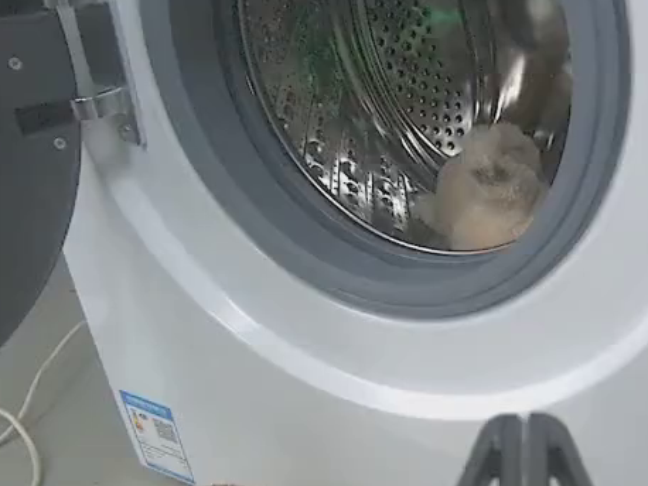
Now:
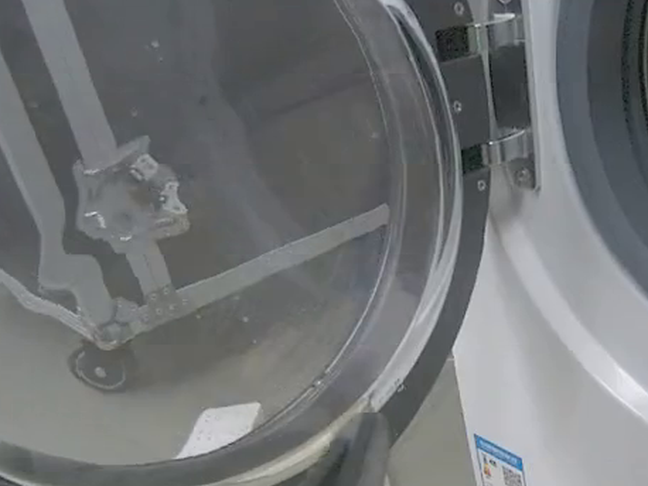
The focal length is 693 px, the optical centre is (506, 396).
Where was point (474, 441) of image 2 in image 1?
[121, 397]
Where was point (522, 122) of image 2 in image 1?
[118, 79]
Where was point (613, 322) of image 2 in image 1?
[232, 271]
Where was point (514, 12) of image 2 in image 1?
out of view
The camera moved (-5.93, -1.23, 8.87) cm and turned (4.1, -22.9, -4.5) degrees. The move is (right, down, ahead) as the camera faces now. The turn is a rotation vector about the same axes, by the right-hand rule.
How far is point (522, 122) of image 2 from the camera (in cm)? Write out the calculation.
Match in image 1: (118, 79)
Lens distortion: too large to triangulate
Depth by eye ≈ 48.7 cm
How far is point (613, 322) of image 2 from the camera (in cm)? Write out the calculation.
Match in image 1: (232, 271)
Lens distortion: small
With the camera's turn undone = (232, 271) rotated by (-4.1, 22.9, 4.5) degrees = (531, 320)
Disparity in x = 531 - 613 = -82 px
Pixels from centre = 531 - 506 = 25 px
Depth = (focal length · move right - pixels from centre · move ahead) / disparity = (693 · (-5.93) - 25 · 8.87) / (-82) = (-4109.49 - 221.75) / (-82) = -4331.24 / (-82) = 52.8 cm
